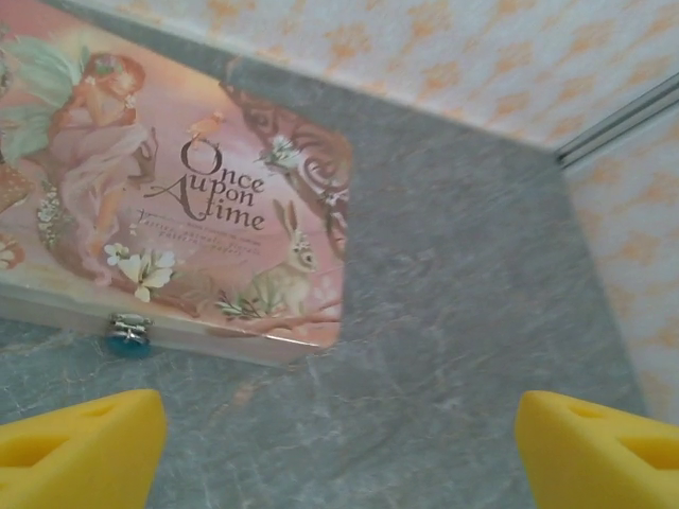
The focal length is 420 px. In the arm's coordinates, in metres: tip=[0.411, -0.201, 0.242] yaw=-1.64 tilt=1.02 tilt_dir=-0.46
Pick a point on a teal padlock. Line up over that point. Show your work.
Teal padlock: pixel (129, 337)
Going straight down, the gripper lands at: (163, 442)
Error right in the picture ≈ -0.036 m
Error up in the picture ≈ 0.053 m
Picture right, in the arm's axes = (cos(yaw), sin(yaw)) = (cos(-1.64), sin(-1.64)) = (-0.069, -0.998)
Picture up, in the arm's axes = (-sin(yaw), cos(yaw)) = (0.998, -0.069)
Move = error right · picture right + error up · picture up = -0.036 · (-0.069, -0.998) + 0.053 · (0.998, -0.069) = (0.055, 0.032) m
Target = tip + move = (0.411, -0.201) + (0.055, 0.032) = (0.466, -0.169) m
Distance to move = √(0.055² + 0.032²) = 0.064 m
Lined up before the move (within 0.02 m)? 0.064 ≥ 0.02, so no
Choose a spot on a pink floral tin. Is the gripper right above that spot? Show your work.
Pink floral tin: pixel (160, 203)
Going straight down, the gripper lands at: (163, 442)
Error right in the picture ≈ -0.037 m
Error up in the picture ≈ 0.126 m
Picture right, in the arm's axes = (cos(yaw), sin(yaw)) = (cos(-1.64), sin(-1.64)) = (-0.069, -0.998)
Picture up, in the arm's axes = (-sin(yaw), cos(yaw)) = (0.998, -0.069)
Move = error right · picture right + error up · picture up = -0.037 · (-0.069, -0.998) + 0.126 · (0.998, -0.069) = (0.128, 0.028) m
Target = tip + move = (0.411, -0.201) + (0.128, 0.028) = (0.539, -0.173) m
Distance to move = √(0.128² + 0.028²) = 0.131 m
Lined up (within 0.02 m)? 0.131 ≥ 0.02, so no
